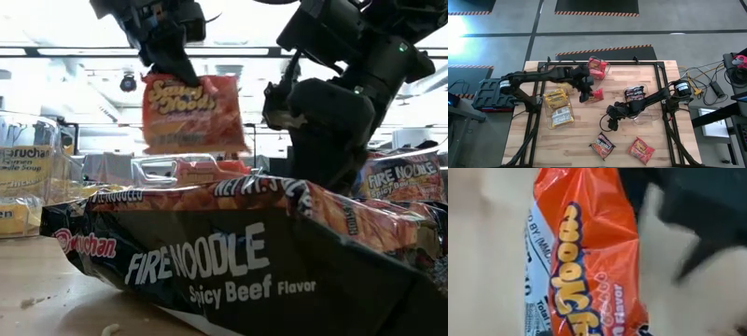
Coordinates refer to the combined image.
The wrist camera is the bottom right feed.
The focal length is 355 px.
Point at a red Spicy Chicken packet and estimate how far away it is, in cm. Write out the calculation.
Position in the image: (585, 303)
Edge pixels: (547, 301), (638, 291)
Span in pixels = √((638 - 547)² + (301 - 291)²) = 92 px
Physical span ≈ 2.5 cm
Distance from the camera = focal length · physical span / span in pixels = 355 · 2.5 / 92 = 9.6 cm
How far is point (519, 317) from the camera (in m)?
0.290
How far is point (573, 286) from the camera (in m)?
0.096
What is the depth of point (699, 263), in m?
0.289
